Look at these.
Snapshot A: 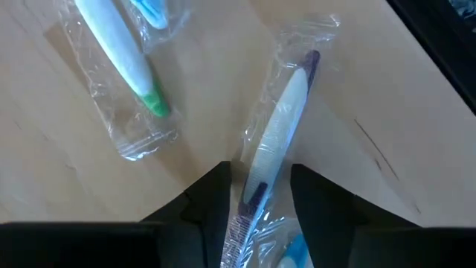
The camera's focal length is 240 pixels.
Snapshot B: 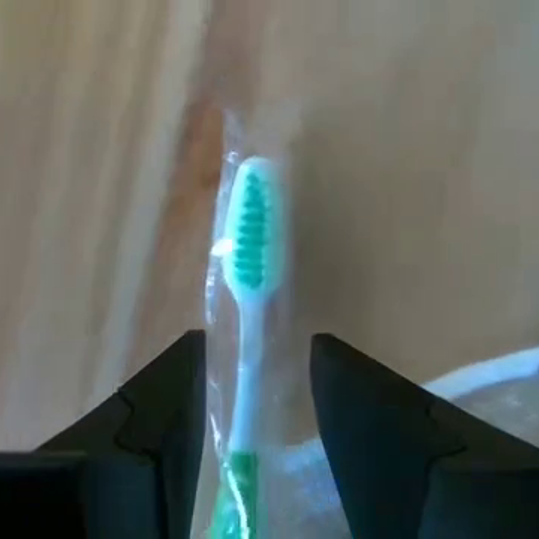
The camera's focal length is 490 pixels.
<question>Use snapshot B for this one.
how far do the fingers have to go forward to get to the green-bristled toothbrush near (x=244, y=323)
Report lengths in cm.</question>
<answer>0.9 cm</answer>
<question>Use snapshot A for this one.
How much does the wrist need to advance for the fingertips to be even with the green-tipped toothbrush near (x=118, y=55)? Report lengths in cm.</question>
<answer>0.6 cm</answer>
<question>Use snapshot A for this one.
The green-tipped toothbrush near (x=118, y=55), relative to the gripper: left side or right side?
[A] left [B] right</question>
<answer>A</answer>
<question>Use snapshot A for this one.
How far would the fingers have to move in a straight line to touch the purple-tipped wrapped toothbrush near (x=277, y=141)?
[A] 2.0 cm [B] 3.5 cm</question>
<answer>A</answer>
